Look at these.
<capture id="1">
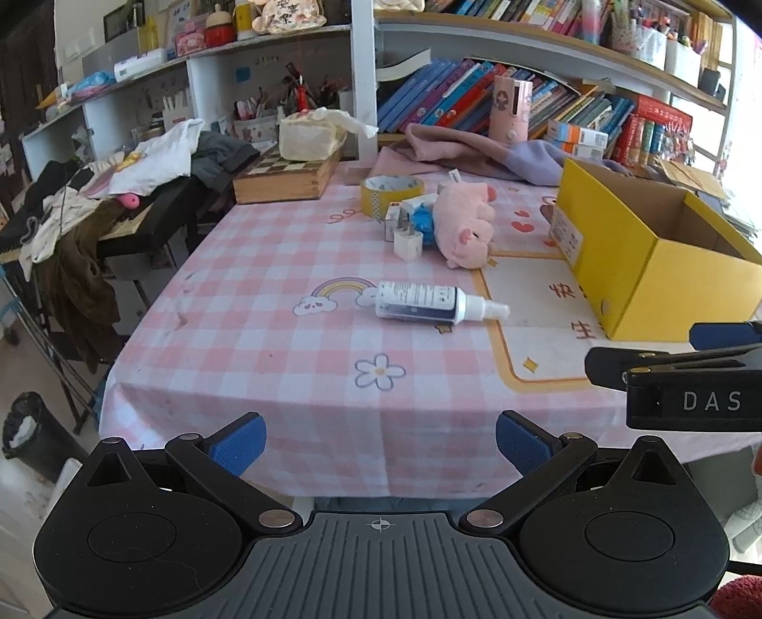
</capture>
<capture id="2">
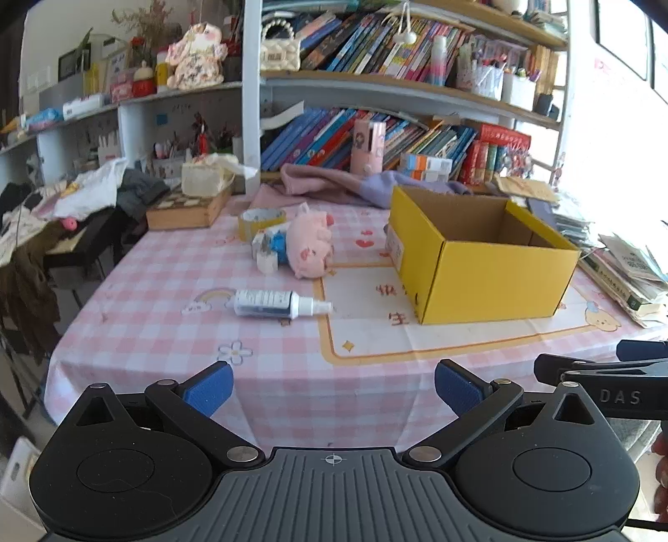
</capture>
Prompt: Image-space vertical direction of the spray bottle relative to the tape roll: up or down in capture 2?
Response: down

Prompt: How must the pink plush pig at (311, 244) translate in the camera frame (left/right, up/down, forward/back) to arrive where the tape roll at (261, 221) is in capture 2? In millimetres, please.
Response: left 95, up 54, forward 84

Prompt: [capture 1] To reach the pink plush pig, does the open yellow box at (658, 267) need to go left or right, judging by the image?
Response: left

